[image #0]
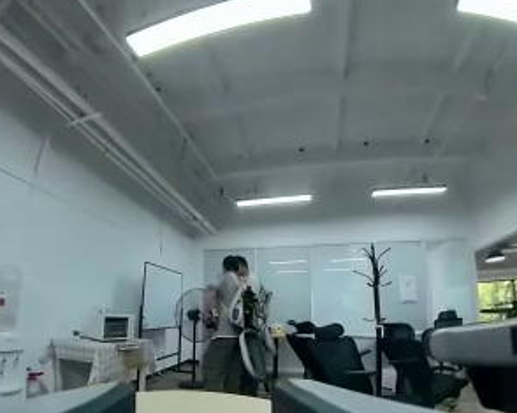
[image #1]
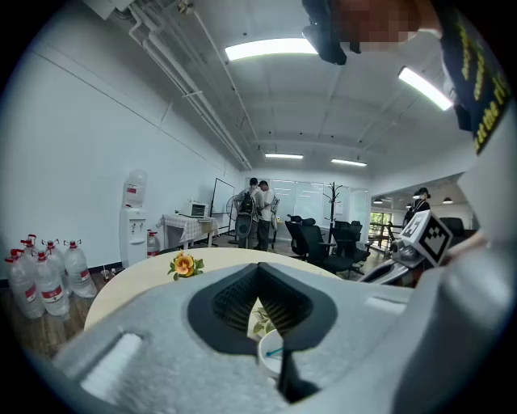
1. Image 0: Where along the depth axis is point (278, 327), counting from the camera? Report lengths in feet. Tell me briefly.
The z-distance from the camera to point (278, 327) is 13.9 feet.
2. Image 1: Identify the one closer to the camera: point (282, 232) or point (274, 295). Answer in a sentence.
Of point (282, 232) and point (274, 295), the lower depth value goes to point (274, 295).
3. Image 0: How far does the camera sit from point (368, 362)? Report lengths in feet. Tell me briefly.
The depth of point (368, 362) is 11.0 feet.
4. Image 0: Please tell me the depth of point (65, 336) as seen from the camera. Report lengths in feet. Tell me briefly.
The camera is separated from point (65, 336) by 6.3 feet.
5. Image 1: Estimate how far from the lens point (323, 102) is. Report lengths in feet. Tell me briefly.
The camera's distance to point (323, 102) comes out to 7.2 feet.
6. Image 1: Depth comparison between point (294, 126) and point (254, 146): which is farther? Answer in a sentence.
Comparing point (294, 126) with point (254, 146), the object at greater depth is point (254, 146).
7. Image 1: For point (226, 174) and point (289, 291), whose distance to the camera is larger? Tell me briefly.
For point (226, 174) versus point (289, 291), the deeper object is point (226, 174).
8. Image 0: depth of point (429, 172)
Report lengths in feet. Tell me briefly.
The camera's distance to point (429, 172) comes out to 16.5 feet.
